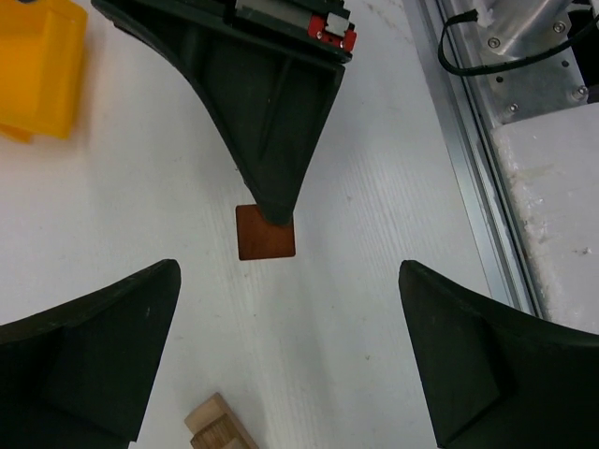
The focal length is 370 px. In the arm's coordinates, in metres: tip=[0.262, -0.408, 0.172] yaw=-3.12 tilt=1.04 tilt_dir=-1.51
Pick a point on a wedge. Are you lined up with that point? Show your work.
Wedge: at (264, 233)
Spot straight below the gripper: (307, 293)
Error right in the picture ≈ -0.017 m
Error up in the picture ≈ 0.030 m
Picture right, in the arm's axes = (cos(yaw), sin(yaw)) = (cos(-3.12), sin(-3.12)) = (-1.000, -0.022)
Picture up, in the arm's axes = (-sin(yaw), cos(yaw)) = (0.022, -1.000)
Move = error right × picture right + error up × picture up = -0.017 × (-1.000, -0.022) + 0.030 × (0.022, -1.000) = (0.018, -0.030) m
Goal = tip + move = (0.262, -0.408) + (0.018, -0.030) = (0.280, -0.438) m
Length of the move = √(0.018² + (-0.030)²) = 0.035 m
Lined up (within 0.02 m)? 0.035 ≥ 0.02, so no
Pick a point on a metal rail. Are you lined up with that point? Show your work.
Metal rail: at (487, 187)
Spot straight below the gripper: (307, 293)
Error right in the picture ≈ 0.169 m
Error up in the picture ≈ 0.097 m
Picture right, in the arm's axes = (cos(yaw), sin(yaw)) = (cos(-3.12), sin(-3.12)) = (-1.000, -0.022)
Picture up, in the arm's axes = (-sin(yaw), cos(yaw)) = (0.022, -1.000)
Move = error right × picture right + error up × picture up = 0.169 × (-1.000, -0.022) + 0.097 × (0.022, -1.000) = (-0.167, -0.101) m
Goal = tip + move = (0.262, -0.408) + (-0.167, -0.101) = (0.095, -0.509) m
Length of the move = √((-0.167)² + (-0.101)²) = 0.195 m
Lined up (within 0.02 m)? 0.195 ≥ 0.02, so no
